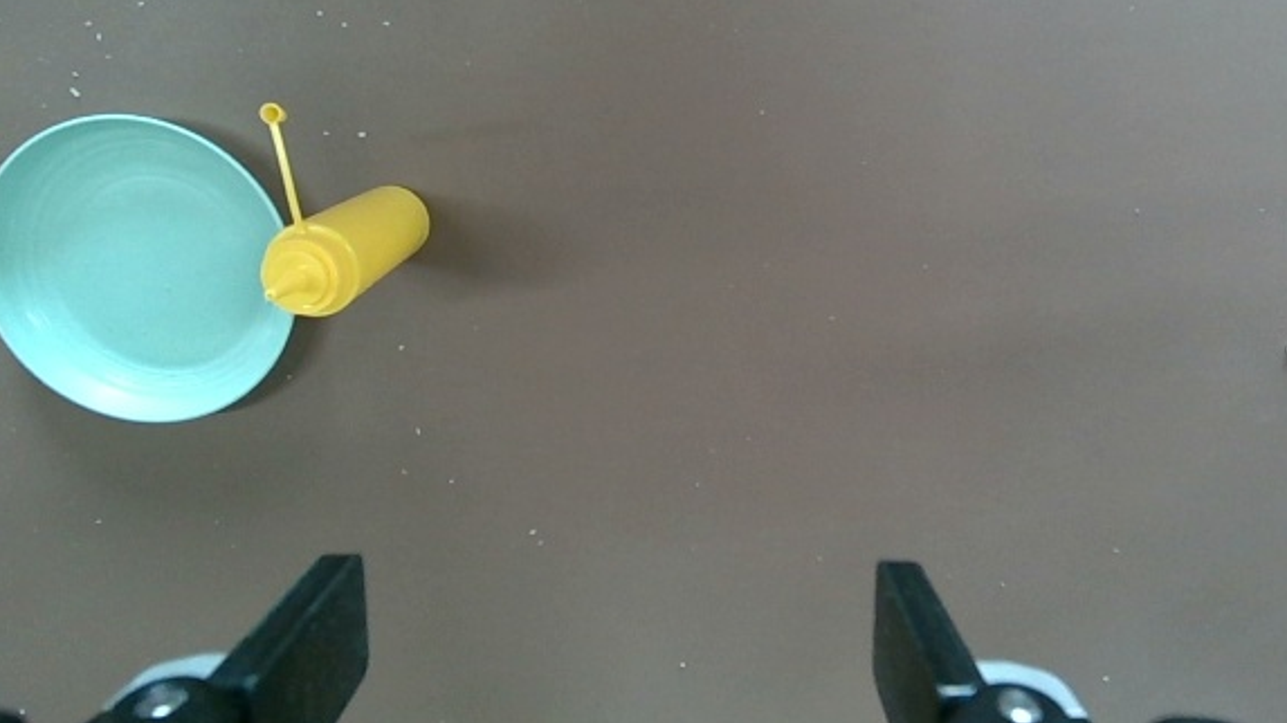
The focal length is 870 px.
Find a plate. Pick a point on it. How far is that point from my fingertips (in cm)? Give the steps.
Where the fingertips would meet: at (629, 580), depth ≈ 16.4 cm
Plate: at (124, 232), depth ≈ 55.3 cm
Ahead = object depth - fingertip depth = 55.3 - 16.4 = 38.9 cm
Right of the fingertips ≈ -35.0 cm
Down from the fingertips ≈ -8.0 cm
Total distance = √(ahead² + right² + down²) = √(38.9² + (-35.0)² + (-8.0)²) = 52.9 cm
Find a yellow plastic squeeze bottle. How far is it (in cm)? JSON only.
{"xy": [324, 261], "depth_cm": 41.6}
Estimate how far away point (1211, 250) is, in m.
0.578
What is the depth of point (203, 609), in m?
0.620
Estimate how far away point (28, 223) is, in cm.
54.3
